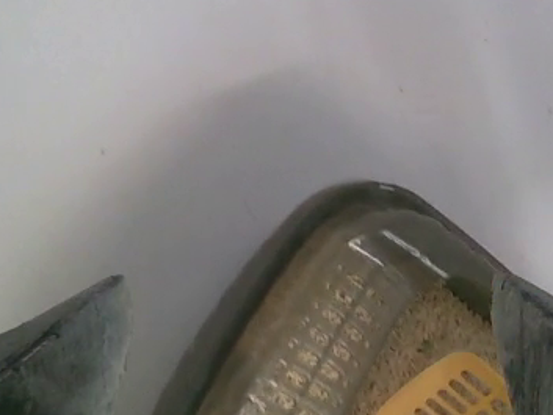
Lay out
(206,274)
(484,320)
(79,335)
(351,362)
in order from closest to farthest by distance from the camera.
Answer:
(79,335)
(351,362)
(206,274)
(484,320)

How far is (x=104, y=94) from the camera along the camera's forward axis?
28.7 centimetres

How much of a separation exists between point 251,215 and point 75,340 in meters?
0.208

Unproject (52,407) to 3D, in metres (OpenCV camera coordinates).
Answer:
(-0.039, 0.035, 0.108)

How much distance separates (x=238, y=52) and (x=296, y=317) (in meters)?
0.150

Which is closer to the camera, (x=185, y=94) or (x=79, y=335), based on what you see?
(x=79, y=335)

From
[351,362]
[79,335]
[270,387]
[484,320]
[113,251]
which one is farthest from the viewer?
[484,320]

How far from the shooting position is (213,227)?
31.3 cm

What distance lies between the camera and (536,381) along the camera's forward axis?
0.116m

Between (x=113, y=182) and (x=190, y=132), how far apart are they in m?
0.046

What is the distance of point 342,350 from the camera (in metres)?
0.261

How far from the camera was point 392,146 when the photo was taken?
1.230 ft

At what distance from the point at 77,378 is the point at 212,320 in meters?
0.194

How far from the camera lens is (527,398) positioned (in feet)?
0.399

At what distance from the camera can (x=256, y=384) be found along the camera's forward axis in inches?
9.50

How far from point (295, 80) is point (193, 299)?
0.433 ft

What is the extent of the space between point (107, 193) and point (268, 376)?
0.113 metres

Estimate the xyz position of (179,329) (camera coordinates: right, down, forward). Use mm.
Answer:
(-47, 60, 301)

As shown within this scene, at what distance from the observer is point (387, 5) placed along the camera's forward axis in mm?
378

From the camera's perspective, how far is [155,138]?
0.299 metres

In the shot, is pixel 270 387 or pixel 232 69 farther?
pixel 232 69

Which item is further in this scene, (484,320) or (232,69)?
(484,320)

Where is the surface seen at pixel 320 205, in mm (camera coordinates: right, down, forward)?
(20, -1, 272)
